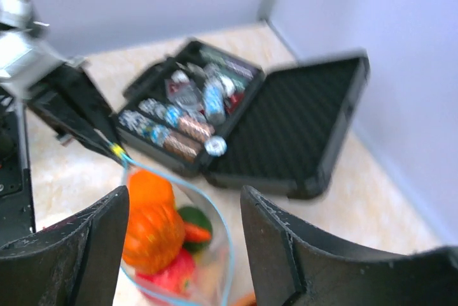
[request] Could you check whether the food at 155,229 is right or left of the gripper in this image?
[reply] Left
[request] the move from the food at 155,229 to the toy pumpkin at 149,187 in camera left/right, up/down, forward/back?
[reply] Left: 1.2 cm, up: 4.4 cm and forward: 3.4 cm
